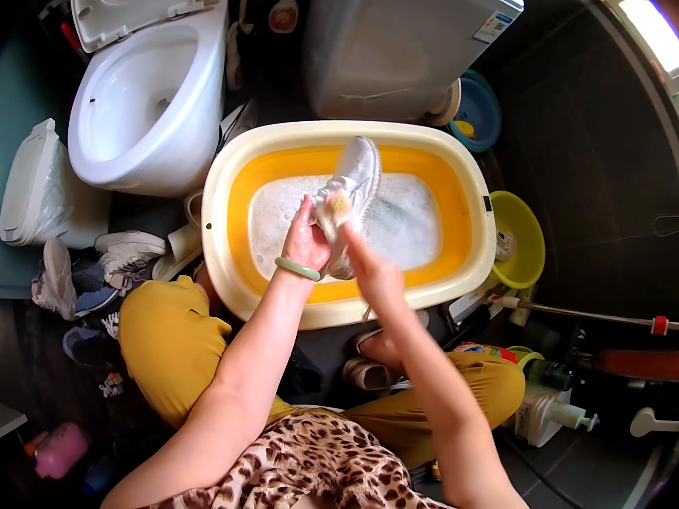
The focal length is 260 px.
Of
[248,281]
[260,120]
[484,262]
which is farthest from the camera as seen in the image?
[260,120]

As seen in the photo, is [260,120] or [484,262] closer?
[484,262]

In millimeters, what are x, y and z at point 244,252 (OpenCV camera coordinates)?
(-234, -4, 612)

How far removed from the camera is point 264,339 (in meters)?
0.321

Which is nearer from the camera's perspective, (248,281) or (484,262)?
(248,281)

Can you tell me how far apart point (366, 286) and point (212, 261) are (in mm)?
319

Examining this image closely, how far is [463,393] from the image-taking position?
302 mm

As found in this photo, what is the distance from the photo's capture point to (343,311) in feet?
1.760

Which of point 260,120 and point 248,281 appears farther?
point 260,120

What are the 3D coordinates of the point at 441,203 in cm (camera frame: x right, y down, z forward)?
(32.8, -16.3, 78.6)

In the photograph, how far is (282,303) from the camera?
1.170 ft

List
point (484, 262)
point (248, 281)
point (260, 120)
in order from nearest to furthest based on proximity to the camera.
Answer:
point (248, 281) → point (484, 262) → point (260, 120)

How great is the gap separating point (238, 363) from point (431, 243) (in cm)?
67.1

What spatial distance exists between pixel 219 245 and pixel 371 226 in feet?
1.367

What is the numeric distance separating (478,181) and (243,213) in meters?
0.673

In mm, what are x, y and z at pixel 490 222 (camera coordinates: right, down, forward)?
(443, -92, 668)

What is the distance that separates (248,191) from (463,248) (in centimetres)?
63.9

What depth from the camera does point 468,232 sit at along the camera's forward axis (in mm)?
724

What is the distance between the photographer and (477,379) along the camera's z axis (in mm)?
376

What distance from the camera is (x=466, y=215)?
2.390 ft

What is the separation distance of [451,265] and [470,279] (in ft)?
0.342

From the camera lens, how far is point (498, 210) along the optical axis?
85.1cm

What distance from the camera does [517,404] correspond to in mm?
341
